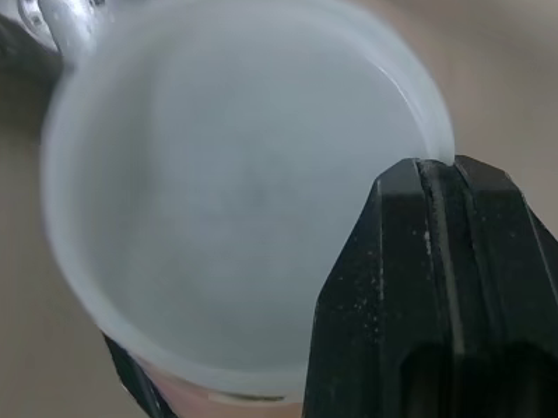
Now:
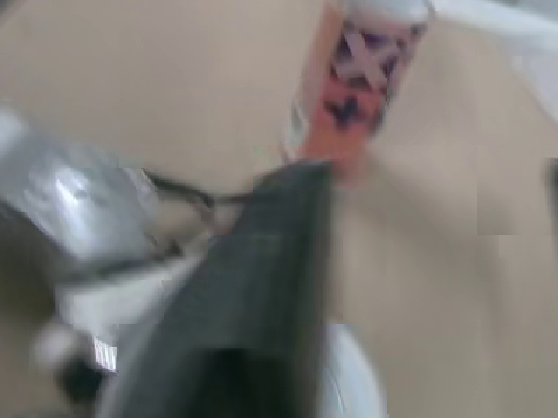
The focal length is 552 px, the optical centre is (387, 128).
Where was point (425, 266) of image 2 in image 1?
[508, 76]
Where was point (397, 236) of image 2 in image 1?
[476, 43]
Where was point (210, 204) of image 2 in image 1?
hidden
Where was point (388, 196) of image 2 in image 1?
out of view
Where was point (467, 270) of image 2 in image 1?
[557, 81]
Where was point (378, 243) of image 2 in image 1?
[453, 51]
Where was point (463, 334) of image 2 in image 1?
[551, 151]
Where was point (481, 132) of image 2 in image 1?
out of view
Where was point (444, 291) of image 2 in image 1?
[529, 104]
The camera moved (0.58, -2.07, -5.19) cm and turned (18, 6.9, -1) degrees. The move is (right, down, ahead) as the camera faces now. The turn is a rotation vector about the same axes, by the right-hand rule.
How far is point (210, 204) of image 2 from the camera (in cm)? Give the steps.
Match in image 1: hidden, so can't triangulate
Estimated depth ~ 33.7 cm
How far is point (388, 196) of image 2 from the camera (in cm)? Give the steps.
Match in image 1: out of view, so can't triangulate
Estimated depth ~ 40.8 cm
